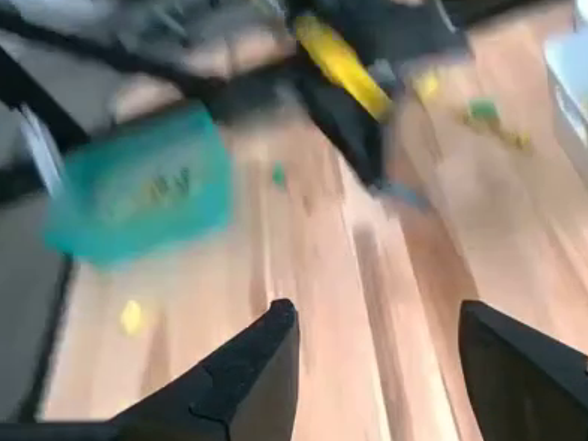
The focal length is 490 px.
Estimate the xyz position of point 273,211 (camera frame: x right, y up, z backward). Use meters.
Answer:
(-0.020, 0.009, -0.492)

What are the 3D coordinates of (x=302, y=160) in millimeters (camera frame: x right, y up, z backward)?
(11, 63, -519)

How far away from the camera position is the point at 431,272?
380 millimetres

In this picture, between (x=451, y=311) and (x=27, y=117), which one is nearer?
(x=451, y=311)

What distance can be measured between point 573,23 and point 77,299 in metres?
0.593

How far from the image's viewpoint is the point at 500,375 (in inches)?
3.14

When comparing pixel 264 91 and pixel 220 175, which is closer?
pixel 220 175

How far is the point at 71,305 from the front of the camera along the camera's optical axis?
1.741 feet

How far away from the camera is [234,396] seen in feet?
0.207

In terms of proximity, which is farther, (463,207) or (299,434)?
(463,207)

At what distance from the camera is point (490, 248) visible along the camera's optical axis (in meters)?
0.371

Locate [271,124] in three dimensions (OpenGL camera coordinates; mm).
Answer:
(-25, 111, -577)

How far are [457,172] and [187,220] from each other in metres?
0.262

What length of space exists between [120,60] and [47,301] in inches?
10.81

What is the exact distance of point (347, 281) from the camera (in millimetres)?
408

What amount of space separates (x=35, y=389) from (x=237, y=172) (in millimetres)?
292

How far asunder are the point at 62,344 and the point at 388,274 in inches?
13.22

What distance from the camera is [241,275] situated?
1.507ft

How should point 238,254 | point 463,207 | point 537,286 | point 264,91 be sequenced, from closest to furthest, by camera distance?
point 537,286
point 463,207
point 238,254
point 264,91

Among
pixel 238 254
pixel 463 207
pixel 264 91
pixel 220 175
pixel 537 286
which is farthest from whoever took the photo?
pixel 264 91

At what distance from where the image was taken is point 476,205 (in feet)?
1.310

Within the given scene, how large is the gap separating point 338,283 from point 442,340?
0.335 ft

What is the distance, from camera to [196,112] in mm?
532
